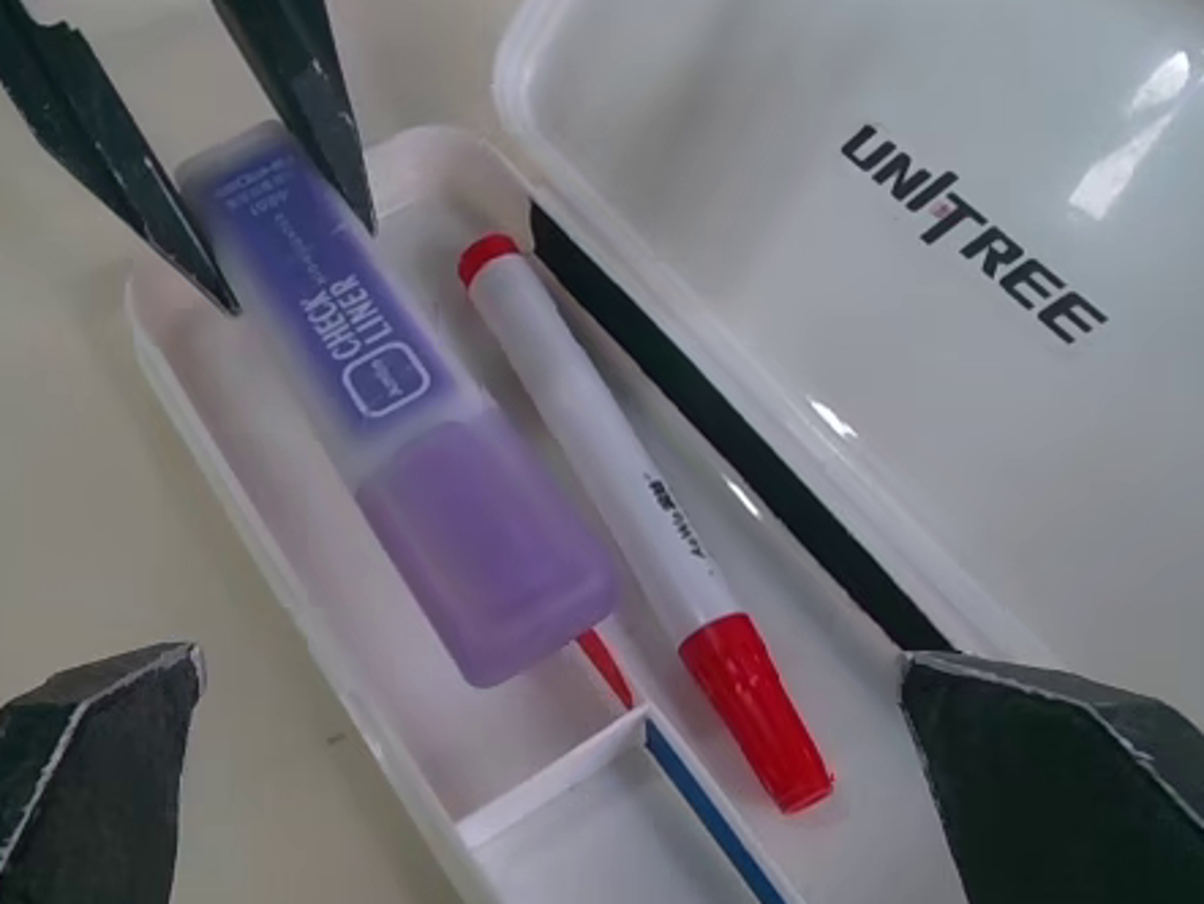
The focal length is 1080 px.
depth of the purple highlighter at pixel (510,575) = 159 mm.
straight-line distance the purple highlighter at pixel (510,575) to the red marker at pixel (720,646) = 46 mm.
the red marker at pixel (720,646) width, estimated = 12 mm.
